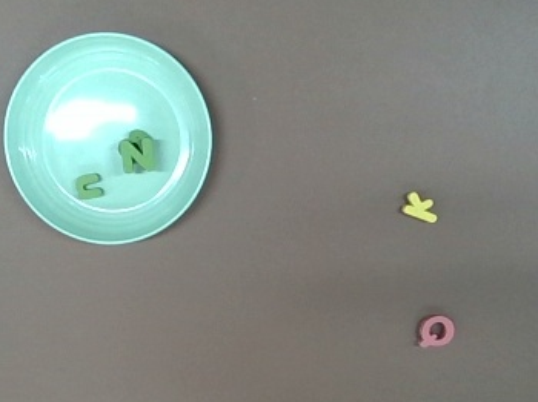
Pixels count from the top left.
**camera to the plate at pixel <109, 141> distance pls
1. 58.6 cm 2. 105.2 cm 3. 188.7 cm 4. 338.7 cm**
1

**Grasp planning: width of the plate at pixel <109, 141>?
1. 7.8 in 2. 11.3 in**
1

